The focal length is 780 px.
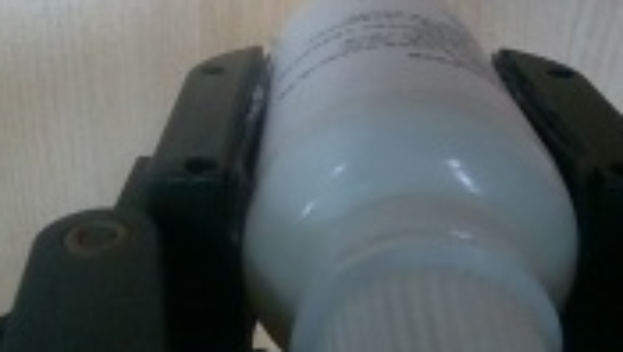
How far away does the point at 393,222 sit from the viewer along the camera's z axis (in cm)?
6.9

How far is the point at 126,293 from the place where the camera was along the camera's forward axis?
6.6cm

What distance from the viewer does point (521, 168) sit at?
0.074 metres

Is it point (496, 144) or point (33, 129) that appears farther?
point (33, 129)

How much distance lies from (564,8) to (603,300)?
0.400ft

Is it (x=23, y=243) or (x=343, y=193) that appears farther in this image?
(x=23, y=243)

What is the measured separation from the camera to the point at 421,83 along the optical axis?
79 millimetres

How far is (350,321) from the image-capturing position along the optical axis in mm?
65

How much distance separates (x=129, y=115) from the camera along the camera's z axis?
197mm

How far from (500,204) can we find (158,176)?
3.3 cm

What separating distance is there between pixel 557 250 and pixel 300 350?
26 mm

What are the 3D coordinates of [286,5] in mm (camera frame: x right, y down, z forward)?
(-6, -41, 183)

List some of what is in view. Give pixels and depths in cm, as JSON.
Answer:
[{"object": "white plastic bottle", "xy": [400, 190], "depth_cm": 7.2}]

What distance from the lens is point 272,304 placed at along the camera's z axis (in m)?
0.077

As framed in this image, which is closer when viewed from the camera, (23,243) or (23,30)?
(23,30)

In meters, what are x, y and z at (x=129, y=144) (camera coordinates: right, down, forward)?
(-0.047, -0.009, 0.201)

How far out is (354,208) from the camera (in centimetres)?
7.2

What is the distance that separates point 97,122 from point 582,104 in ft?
0.453
